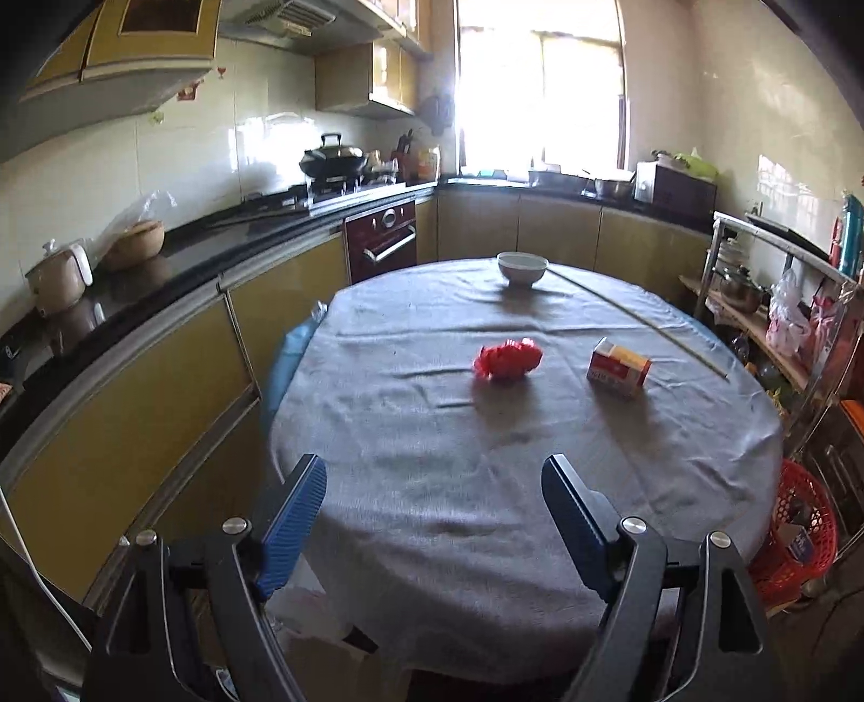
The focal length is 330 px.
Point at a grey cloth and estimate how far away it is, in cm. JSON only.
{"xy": [486, 486], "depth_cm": 29.5}
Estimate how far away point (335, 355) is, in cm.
48.2
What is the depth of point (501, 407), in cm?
38.6
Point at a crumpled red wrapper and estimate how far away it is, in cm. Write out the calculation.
Pixel: (508, 359)
Endpoints: (474, 362), (541, 358)
Span in pixels = √((541 - 474)² + (362 - 358)²) = 67 px
Real span ≈ 9.0 cm
Depth = focal length × real span / span in pixels = 330 × 9.0 / 67 = 44.3 cm
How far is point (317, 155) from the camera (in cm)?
97.2
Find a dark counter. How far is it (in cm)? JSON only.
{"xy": [189, 260], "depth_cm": 44.6}
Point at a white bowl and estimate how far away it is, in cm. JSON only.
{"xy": [522, 268], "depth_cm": 66.0}
